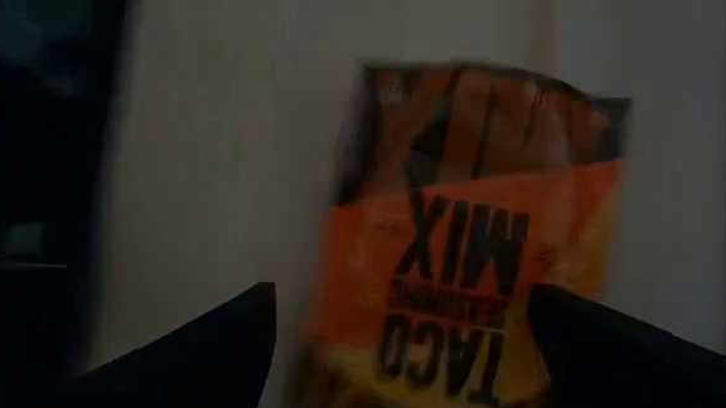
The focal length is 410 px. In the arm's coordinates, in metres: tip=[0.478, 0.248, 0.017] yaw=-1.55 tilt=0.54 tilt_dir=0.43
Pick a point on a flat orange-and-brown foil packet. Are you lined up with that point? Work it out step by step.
Flat orange-and-brown foil packet: at (470, 278)
Going straight down, the gripper lands at: (413, 296)
Gap right in the picture ~ 0.015 m
Gap up in the picture ~ 0.005 m
Picture right, in the arm's axes = (cos(yaw), sin(yaw)) = (cos(-1.55), sin(-1.55)) = (0.021, -1.000)
Picture up, in the arm's axes = (-sin(yaw), cos(yaw)) = (1.000, 0.021)
Move = gap right * picture right + gap up * picture up = 0.015 * (0.021, -1.000) + 0.005 * (1.000, 0.021) = (0.005, -0.015) m
Goal = tip + move = (0.478, 0.248) + (0.005, -0.015) = (0.483, 0.233) m
Length of the move = sqrt(0.005**2 + (-0.015)**2) = 0.016 m
Lined up (within 0.02 m)? 0.016 < 0.02, so yes
